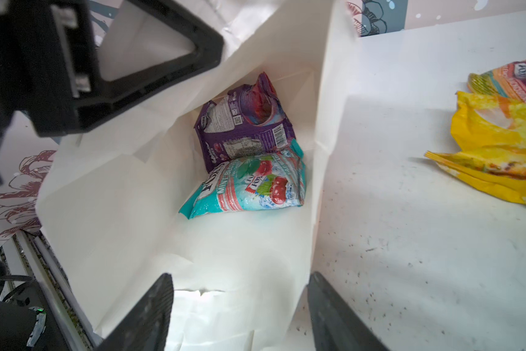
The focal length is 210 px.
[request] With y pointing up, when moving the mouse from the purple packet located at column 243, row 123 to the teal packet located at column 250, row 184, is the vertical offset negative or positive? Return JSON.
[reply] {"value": "negative"}
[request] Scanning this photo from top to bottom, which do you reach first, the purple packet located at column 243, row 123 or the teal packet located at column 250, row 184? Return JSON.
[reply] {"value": "the purple packet"}
